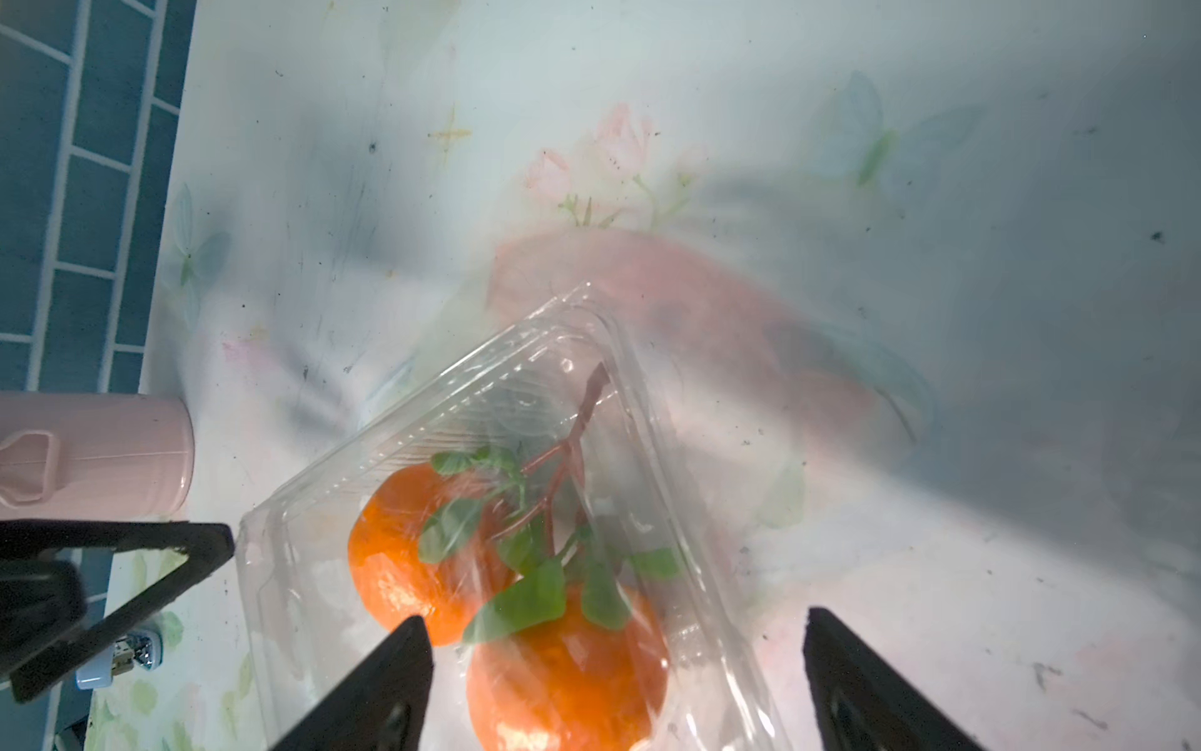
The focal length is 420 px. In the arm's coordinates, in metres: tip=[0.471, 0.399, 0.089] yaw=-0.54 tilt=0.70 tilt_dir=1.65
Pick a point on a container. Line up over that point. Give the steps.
Container: pixel (602, 632)
Where the gripper would land: (693, 550)
Error right in the image: about -0.016 m
Error up in the image: about -0.014 m
Image right, in the arm's axes = (cos(yaw), sin(yaw)) = (cos(-0.54), sin(-0.54)) = (0.858, -0.514)
Image up, in the arm's axes = (-sin(yaw), cos(yaw)) = (0.514, 0.858)
Move = error right * image right + error up * image up = -0.016 * (0.858, -0.514) + (-0.014) * (0.514, 0.858) = (-0.021, -0.004) m
Goal = tip + move = (0.471, 0.399) + (-0.021, -0.004) = (0.450, 0.395) m
Distance to move = sqrt((-0.021)^2 + (-0.004)^2) = 0.021 m
Already lined up (within 0.02 m)? 0.021 >= 0.02, so no
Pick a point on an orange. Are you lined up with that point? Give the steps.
Orange: pixel (402, 587)
Where the gripper would land: (693, 550)
Error right in the image: about -0.084 m
Error up in the image: about -0.010 m
Image right, in the arm's axes = (cos(yaw), sin(yaw)) = (cos(-0.54), sin(-0.54)) = (0.858, -0.514)
Image up, in the arm's axes = (-sin(yaw), cos(yaw)) = (0.514, 0.858)
Move = error right * image right + error up * image up = -0.084 * (0.858, -0.514) + (-0.010) * (0.514, 0.858) = (-0.077, 0.035) m
Goal = tip + move = (0.471, 0.399) + (-0.077, 0.035) = (0.394, 0.434) m
Distance to move = sqrt((-0.077)^2 + 0.035^2) = 0.085 m
Lined up (within 0.02 m)? 0.085 >= 0.02, so no
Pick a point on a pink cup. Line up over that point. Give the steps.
Pink cup: pixel (131, 467)
Where the gripper would land: (693, 550)
Error right in the image: about -0.398 m
Error up in the image: about 0.013 m
Image right, in the arm's axes = (cos(yaw), sin(yaw)) = (cos(-0.54), sin(-0.54)) = (0.858, -0.514)
Image up, in the arm's axes = (-sin(yaw), cos(yaw)) = (0.514, 0.858)
Move = error right * image right + error up * image up = -0.398 * (0.858, -0.514) + 0.013 * (0.514, 0.858) = (-0.335, 0.216) m
Goal = tip + move = (0.471, 0.399) + (-0.335, 0.216) = (0.136, 0.615) m
Distance to move = sqrt((-0.335)^2 + 0.216^2) = 0.399 m
Already lined up (within 0.02 m)? 0.399 >= 0.02, so no
